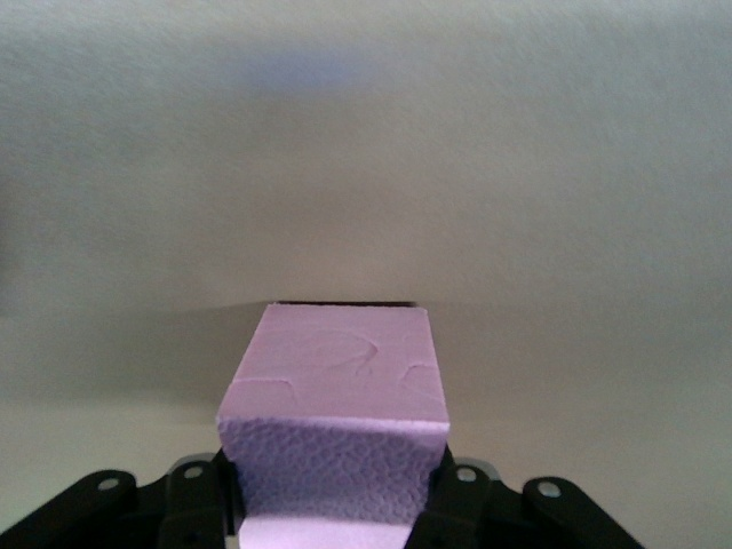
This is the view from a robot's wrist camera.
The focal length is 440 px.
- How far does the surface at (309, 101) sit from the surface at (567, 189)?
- 0.09 m
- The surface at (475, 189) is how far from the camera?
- Close to 0.15 m.
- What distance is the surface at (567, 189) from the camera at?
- It's roughly 0.15 m from the lens.
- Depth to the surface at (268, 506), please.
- It's roughly 0.12 m from the lens.
